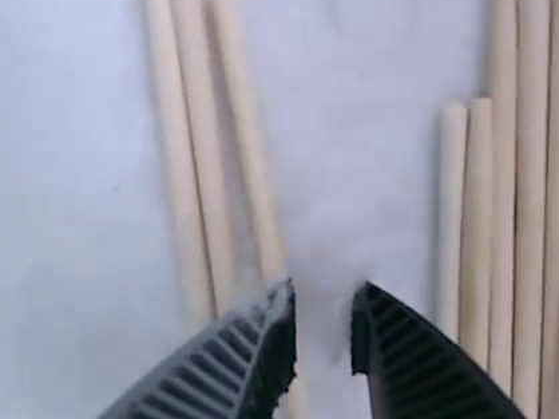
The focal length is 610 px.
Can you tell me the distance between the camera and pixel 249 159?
0.408ft

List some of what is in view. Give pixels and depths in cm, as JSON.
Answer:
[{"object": "tabletop", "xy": [24, 208], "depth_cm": 13.4}]

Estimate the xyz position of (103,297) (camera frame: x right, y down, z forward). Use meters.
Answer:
(-0.039, 0.020, 0.140)

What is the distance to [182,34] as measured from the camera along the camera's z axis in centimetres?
11.6

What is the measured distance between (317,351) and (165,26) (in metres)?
0.078

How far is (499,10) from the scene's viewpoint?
111mm

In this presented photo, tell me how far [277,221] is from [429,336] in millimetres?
40

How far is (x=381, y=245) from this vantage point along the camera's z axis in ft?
0.431

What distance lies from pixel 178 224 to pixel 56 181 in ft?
0.089

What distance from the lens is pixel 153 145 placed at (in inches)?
5.01

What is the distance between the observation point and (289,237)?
0.132 meters

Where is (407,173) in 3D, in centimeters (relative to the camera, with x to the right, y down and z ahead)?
(2.7, -0.8, 12.5)

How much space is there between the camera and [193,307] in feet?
0.446

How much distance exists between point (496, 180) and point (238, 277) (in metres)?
0.059

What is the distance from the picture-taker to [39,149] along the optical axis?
12.9 cm
